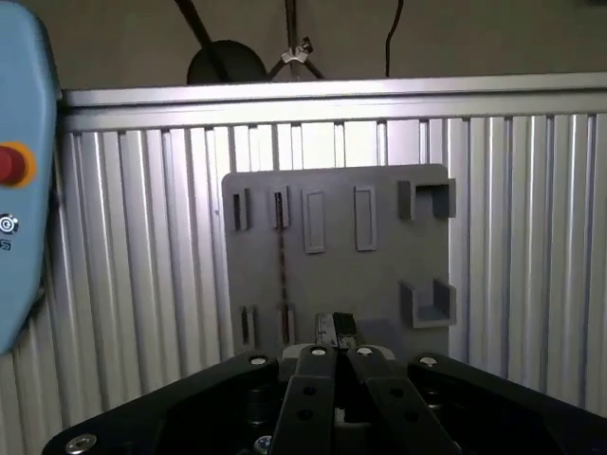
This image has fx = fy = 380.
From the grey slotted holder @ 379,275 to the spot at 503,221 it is 13.0 cm.
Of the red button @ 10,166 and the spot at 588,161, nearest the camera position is the red button @ 10,166.
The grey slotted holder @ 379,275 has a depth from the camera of 34.9 cm.
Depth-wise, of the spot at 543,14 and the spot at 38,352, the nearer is the spot at 38,352.
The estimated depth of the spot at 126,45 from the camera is 107.9 cm.
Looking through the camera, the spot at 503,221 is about 35.5 cm away.
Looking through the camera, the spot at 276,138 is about 34.4 cm away.
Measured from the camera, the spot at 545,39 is 112.5 cm away.
